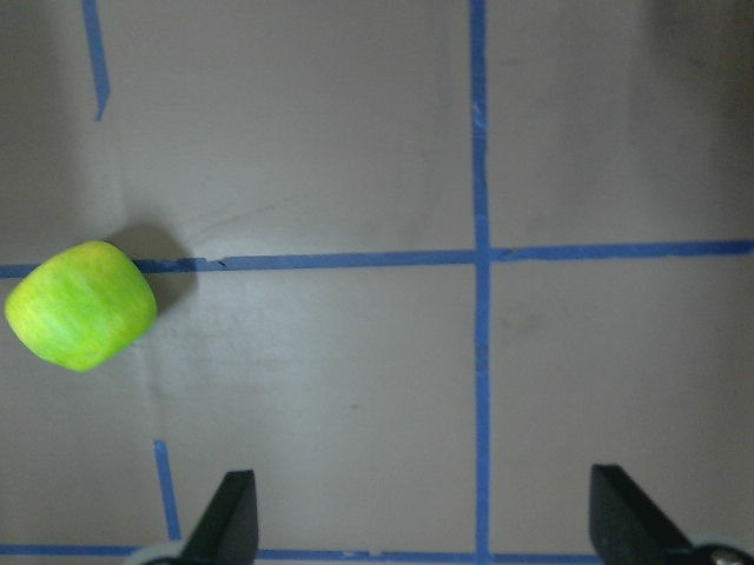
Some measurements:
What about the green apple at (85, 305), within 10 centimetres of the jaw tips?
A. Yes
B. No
B.
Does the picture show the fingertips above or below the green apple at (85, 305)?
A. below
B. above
A.
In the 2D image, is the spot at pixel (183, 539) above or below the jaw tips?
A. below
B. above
A.
